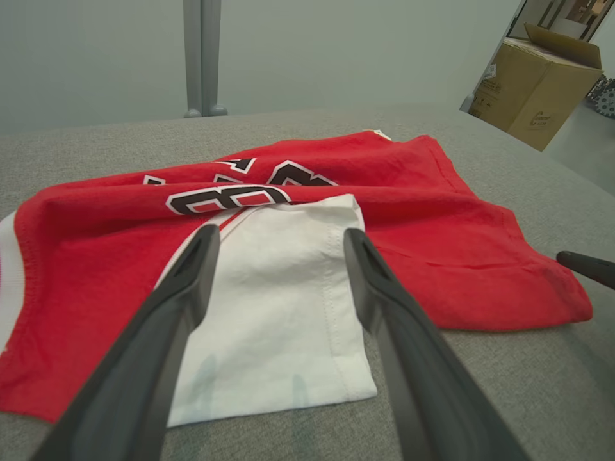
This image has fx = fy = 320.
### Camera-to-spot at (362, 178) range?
0.264 meters

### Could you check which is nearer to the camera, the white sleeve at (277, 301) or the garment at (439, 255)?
the white sleeve

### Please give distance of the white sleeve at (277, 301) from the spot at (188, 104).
0.560 meters

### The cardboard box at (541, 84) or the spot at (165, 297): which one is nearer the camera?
the spot at (165, 297)

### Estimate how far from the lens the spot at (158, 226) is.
0.154 meters

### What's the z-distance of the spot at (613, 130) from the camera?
1.854 meters

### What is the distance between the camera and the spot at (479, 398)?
0.063 meters

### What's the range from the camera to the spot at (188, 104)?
0.592 meters

